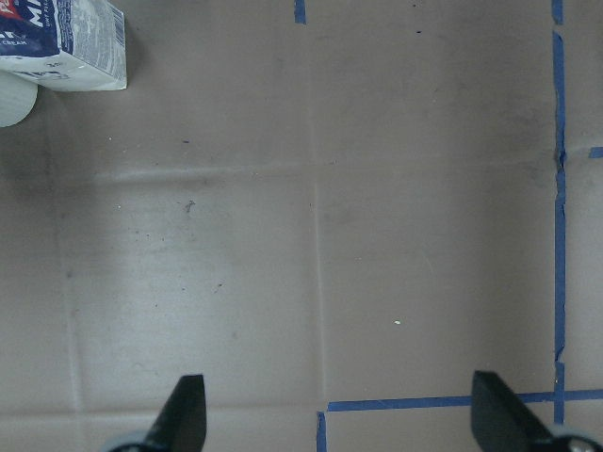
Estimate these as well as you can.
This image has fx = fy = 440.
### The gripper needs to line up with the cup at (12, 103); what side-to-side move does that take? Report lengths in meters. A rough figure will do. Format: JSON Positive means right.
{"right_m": -0.27}

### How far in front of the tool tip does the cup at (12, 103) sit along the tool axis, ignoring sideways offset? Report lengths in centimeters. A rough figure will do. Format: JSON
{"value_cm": 25}

